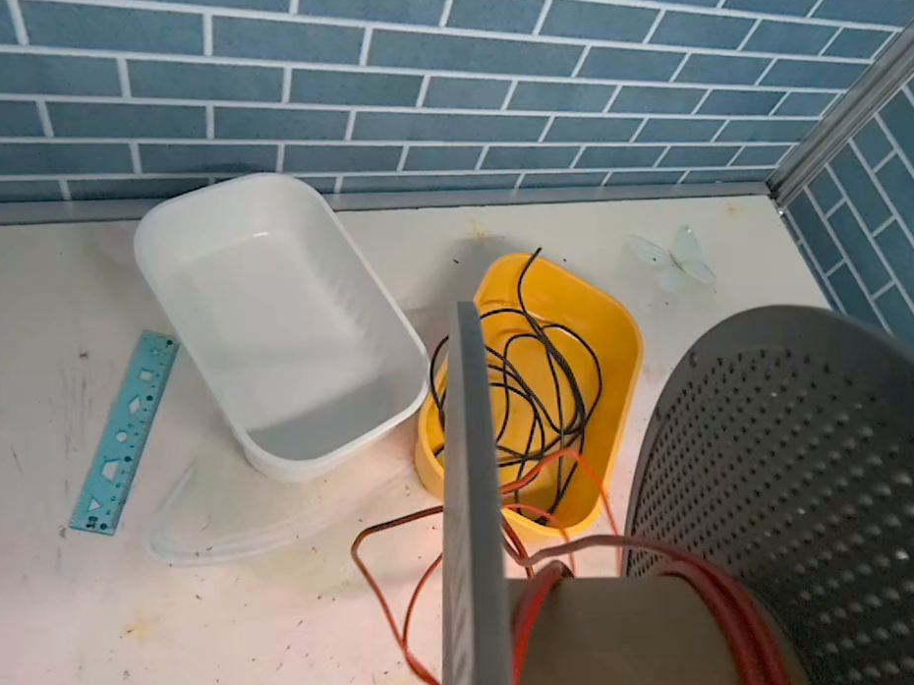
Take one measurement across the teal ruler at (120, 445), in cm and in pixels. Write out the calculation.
Actual span ≈ 15.6 cm
Edge pixels: (90, 533), (159, 333)
Apparent span = √((159 − 90)² + (533 − 333)²) = 212 px
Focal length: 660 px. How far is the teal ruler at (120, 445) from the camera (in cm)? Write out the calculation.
Distance from the camera = focal length × actual span / apparent span = 660 × 15.6 / 212 = 48.6 cm
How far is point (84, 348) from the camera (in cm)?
52.9
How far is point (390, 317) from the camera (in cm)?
56.6
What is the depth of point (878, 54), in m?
0.784
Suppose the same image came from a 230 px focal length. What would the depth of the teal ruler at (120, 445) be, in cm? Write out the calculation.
Distance from the camera = focal length × actual span / apparent span = 230 × 15.6 / 212 = 16.9 cm
